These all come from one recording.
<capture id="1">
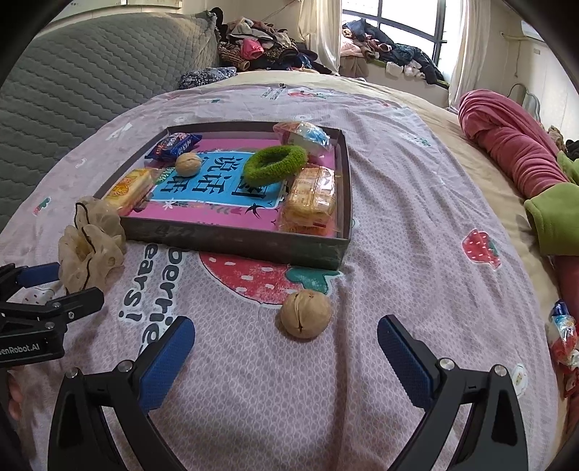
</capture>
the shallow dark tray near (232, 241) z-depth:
17.1 centimetres
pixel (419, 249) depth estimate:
18.4 centimetres
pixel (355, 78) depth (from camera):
178.2 centimetres
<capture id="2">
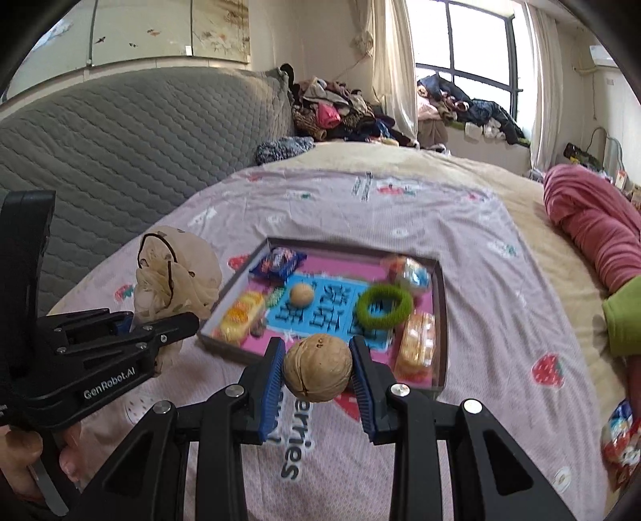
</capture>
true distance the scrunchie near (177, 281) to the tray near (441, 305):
30.7 centimetres
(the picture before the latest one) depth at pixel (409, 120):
46.3 centimetres
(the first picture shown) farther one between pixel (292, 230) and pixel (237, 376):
pixel (292, 230)
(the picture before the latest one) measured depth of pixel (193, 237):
17.6 centimetres
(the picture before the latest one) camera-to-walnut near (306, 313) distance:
12.8 centimetres
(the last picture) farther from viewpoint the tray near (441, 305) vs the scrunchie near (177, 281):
the tray
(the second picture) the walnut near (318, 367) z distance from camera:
9.6 centimetres
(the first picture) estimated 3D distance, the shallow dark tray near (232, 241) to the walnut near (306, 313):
8.3 centimetres
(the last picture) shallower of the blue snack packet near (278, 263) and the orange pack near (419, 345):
the orange pack
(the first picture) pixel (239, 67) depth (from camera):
113.9 centimetres
